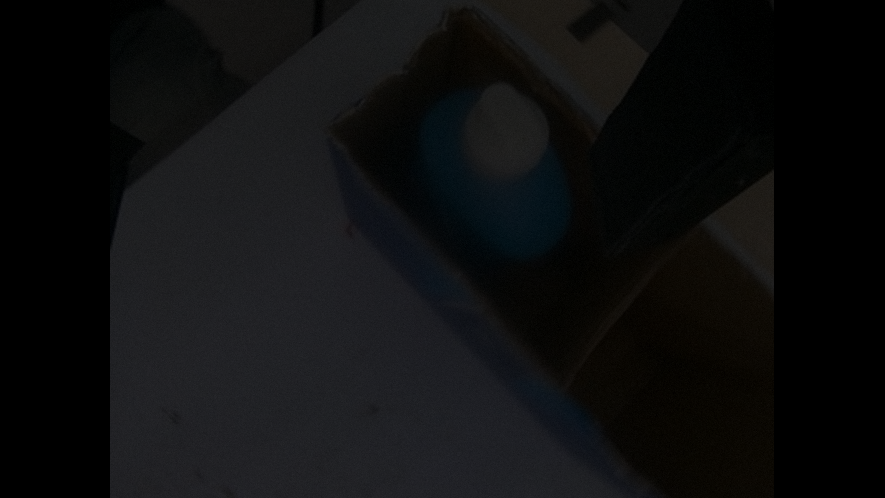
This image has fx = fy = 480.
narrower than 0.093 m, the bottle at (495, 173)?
yep
